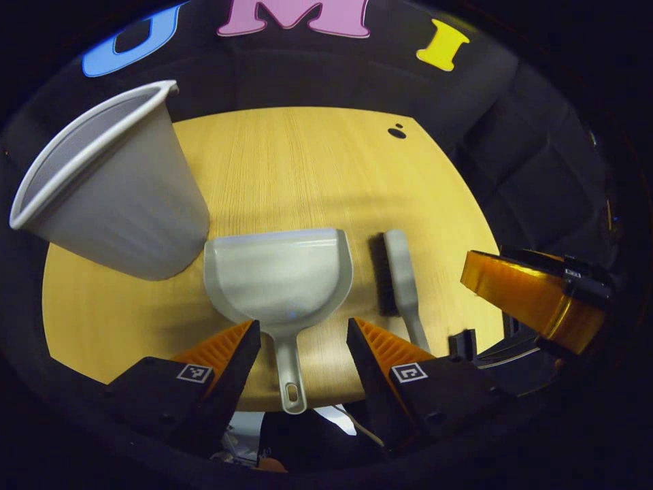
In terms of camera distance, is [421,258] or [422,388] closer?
[422,388]

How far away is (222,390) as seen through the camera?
0.062m

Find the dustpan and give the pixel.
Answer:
(280, 273)

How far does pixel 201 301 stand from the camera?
0.650 feet

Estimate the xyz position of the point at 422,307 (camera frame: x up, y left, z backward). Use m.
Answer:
(-0.083, -0.118, -0.235)

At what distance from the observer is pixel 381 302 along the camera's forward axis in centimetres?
23.1

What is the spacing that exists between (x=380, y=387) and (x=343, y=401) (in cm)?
16.6

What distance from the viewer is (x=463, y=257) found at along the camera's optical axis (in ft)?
0.902

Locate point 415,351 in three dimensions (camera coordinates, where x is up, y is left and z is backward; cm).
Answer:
(-5.8, -4.6, -8.8)

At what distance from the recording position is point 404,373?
6.4 centimetres

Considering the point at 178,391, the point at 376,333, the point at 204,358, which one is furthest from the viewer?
the point at 376,333

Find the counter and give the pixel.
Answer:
[300,171]

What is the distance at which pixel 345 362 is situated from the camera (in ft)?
0.655

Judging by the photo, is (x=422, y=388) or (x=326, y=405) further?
(x=326, y=405)

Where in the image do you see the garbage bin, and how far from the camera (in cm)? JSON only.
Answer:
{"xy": [115, 197], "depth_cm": 7.2}

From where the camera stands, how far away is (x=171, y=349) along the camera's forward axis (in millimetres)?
168

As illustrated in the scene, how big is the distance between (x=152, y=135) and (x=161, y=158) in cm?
2.1

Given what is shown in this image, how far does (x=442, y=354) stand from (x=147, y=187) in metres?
0.347

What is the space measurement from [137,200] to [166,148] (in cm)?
4.3

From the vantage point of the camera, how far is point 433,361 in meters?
0.071
